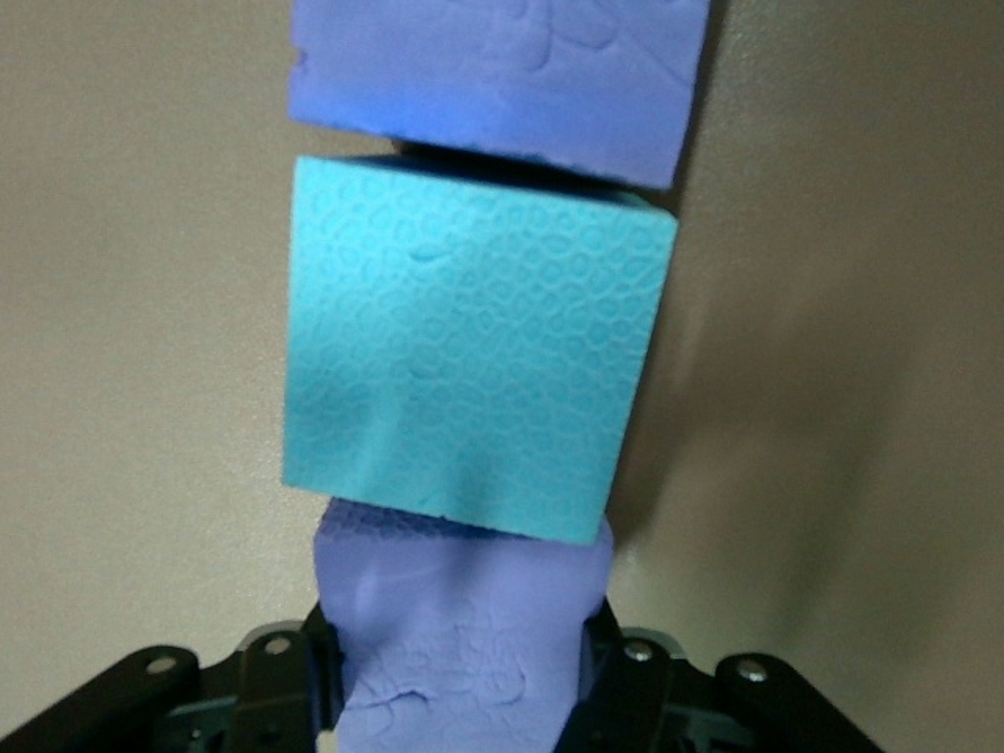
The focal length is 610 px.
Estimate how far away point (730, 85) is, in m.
0.137
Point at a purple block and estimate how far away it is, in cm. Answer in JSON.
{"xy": [573, 85], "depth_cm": 8.8}
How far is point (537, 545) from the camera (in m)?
0.124
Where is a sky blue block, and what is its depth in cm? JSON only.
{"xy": [472, 314], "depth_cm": 10.1}
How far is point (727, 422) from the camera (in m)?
0.166
